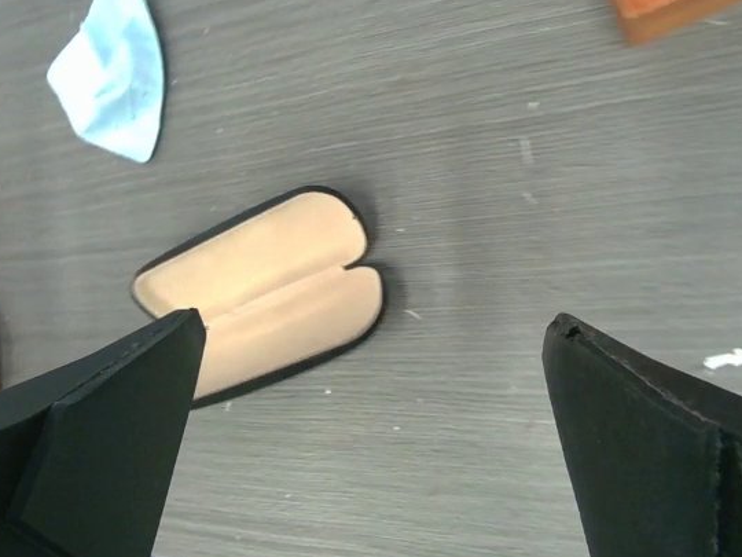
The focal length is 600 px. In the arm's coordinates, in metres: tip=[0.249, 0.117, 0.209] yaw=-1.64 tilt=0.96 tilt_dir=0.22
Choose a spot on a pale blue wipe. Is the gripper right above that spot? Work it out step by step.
Pale blue wipe: at (105, 74)
Going straight down, the gripper lands at: (509, 297)
Error right in the image ≈ -0.285 m
Error up in the image ≈ 0.157 m
Image right, in the arm's axes = (cos(yaw), sin(yaw)) = (cos(-1.64), sin(-1.64)) = (-0.069, -0.998)
Image up, in the arm's axes = (-sin(yaw), cos(yaw)) = (0.998, -0.069)
Move = error right · image right + error up · image up = -0.285 · (-0.069, -0.998) + 0.157 · (0.998, -0.069) = (0.176, 0.274) m
Target = tip + move = (0.249, 0.117) + (0.176, 0.274) = (0.425, 0.391) m
Distance to move = √(0.176² + 0.274²) = 0.326 m
Lined up (within 0.02 m)? 0.326 ≥ 0.02, so no
